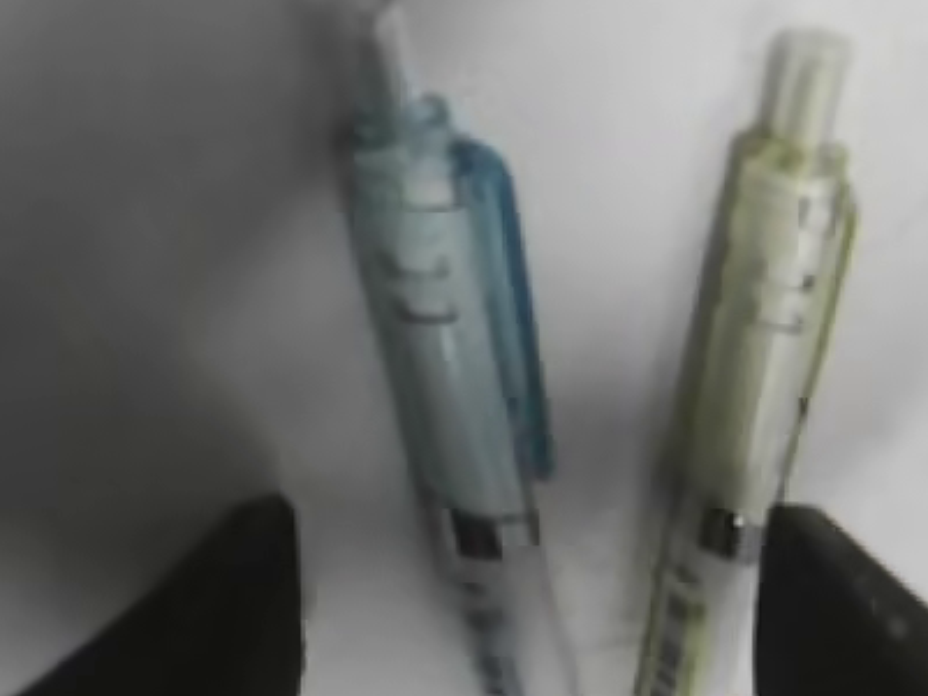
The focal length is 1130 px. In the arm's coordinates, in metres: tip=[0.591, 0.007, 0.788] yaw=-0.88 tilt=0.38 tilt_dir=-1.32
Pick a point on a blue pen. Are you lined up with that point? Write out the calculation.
Blue pen: pixel (454, 465)
Going straight down, the gripper lands at: (518, 567)
Gap right in the picture ≈ -0.006 m
Gap up in the picture ≈ 0.014 m
Picture right, in the arm's axes = (cos(yaw), sin(yaw)) = (cos(-0.88), sin(-0.88)) = (0.637, -0.771)
Picture up, in the arm's axes = (-sin(yaw), cos(yaw)) = (0.771, 0.637)
Move = gap right × picture right + gap up × picture up = -0.006 × (0.637, -0.771) + 0.014 × (0.771, 0.637) = (0.007, 0.014) m
Goal = tip + move = (0.591, 0.007) + (0.007, 0.014) = (0.598, 0.021) m
Distance to move = √(0.007² + 0.014²) = 0.016 m
Lined up (within 0.02 m)? 0.016 < 0.02, so yes
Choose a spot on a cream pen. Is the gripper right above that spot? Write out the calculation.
Cream pen: pixel (748, 440)
Going straight down, the gripper lands at: (518, 567)
Gap right in the picture ≈ 0.027 m
Gap up in the picture ≈ 0.010 m
Picture right, in the arm's axes = (cos(yaw), sin(yaw)) = (cos(-0.88), sin(-0.88)) = (0.637, -0.771)
Picture up, in the arm's axes = (-sin(yaw), cos(yaw)) = (0.771, 0.637)
Move = gap right × picture right + gap up × picture up = 0.027 × (0.637, -0.771) + 0.010 × (0.771, 0.637) = (0.025, -0.014) m
Goal = tip + move = (0.591, 0.007) + (0.025, -0.014) = (0.616, -0.007) m
Distance to move = √(0.025² + (-0.014)²) = 0.029 m
Lined up (within 0.02 m)? 0.029 ≥ 0.02, so no
